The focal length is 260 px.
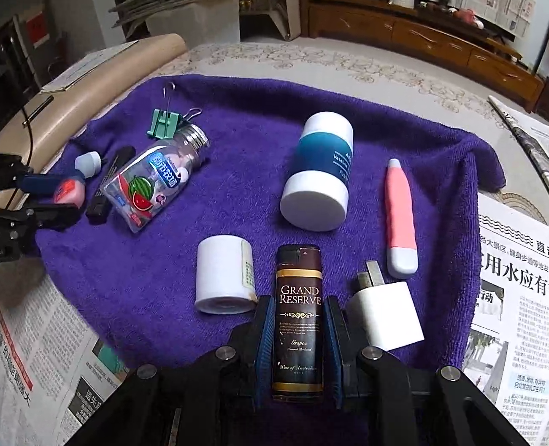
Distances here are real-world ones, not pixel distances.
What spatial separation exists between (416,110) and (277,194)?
0.634ft

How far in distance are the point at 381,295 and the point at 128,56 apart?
0.516 m

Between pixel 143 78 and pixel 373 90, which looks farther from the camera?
pixel 143 78

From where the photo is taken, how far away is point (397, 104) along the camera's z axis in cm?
23.8

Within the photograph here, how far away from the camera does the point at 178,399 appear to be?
0.201 feet

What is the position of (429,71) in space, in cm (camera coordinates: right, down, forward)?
(95.3, -98.9, 123.3)

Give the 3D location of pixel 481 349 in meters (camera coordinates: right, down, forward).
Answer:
(0.117, 0.071, 0.100)

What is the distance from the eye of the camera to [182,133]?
17.1 cm

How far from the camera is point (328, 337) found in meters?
0.092

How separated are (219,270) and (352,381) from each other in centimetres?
7.2

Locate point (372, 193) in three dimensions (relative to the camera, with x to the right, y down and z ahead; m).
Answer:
(0.064, -0.020, 0.161)

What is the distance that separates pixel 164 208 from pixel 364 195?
13.5cm

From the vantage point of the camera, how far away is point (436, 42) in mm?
1167

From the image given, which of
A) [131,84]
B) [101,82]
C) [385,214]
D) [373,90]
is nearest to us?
[385,214]

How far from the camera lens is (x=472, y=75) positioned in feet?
3.877

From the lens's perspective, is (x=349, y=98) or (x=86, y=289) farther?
(x=349, y=98)

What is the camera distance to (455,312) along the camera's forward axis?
0.088m

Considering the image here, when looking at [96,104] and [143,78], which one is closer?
[96,104]

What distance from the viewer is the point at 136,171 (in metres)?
0.148

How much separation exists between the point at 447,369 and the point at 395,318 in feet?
0.117

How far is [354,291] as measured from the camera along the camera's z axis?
0.416 feet

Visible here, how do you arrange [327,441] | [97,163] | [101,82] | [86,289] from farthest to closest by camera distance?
[101,82], [97,163], [86,289], [327,441]

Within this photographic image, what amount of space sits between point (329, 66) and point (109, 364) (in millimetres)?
386
